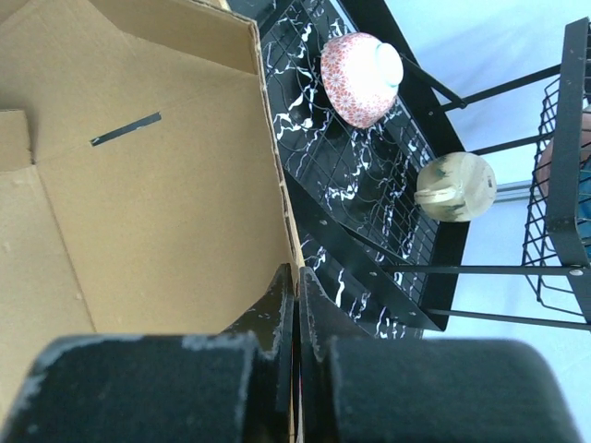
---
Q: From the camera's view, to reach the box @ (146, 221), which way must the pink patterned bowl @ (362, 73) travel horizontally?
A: left
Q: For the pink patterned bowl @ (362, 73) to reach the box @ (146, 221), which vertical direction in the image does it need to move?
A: down
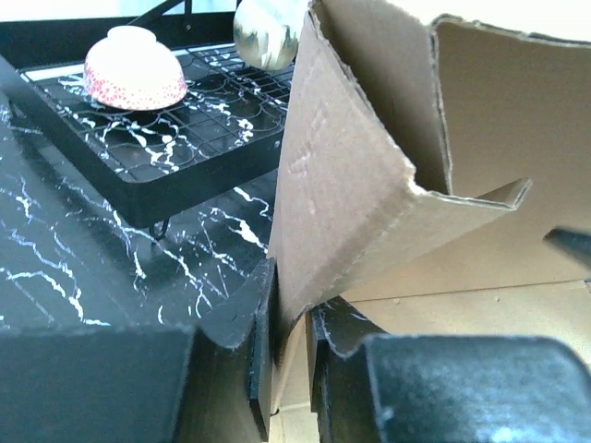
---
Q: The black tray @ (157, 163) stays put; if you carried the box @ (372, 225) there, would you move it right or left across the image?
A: left
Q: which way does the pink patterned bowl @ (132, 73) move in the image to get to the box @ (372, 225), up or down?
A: down
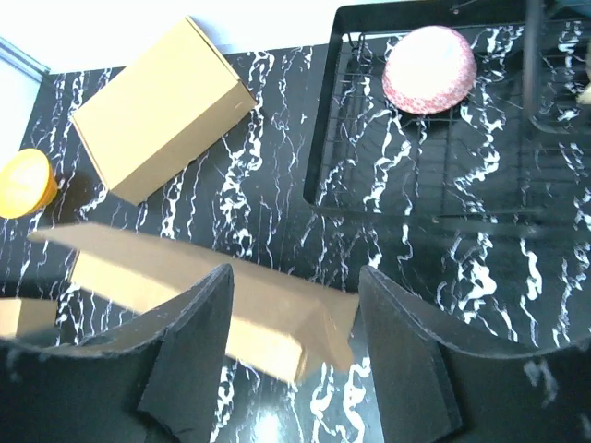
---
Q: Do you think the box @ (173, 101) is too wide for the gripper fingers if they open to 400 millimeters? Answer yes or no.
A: no
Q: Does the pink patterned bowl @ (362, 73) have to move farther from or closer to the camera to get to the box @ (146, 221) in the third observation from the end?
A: closer
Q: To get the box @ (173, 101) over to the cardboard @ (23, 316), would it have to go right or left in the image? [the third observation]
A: left
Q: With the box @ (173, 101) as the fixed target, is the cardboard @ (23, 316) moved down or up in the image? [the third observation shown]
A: up
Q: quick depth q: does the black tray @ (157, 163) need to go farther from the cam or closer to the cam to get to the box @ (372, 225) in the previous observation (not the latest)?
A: closer
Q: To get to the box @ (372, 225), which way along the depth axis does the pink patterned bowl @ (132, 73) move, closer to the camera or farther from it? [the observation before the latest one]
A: closer
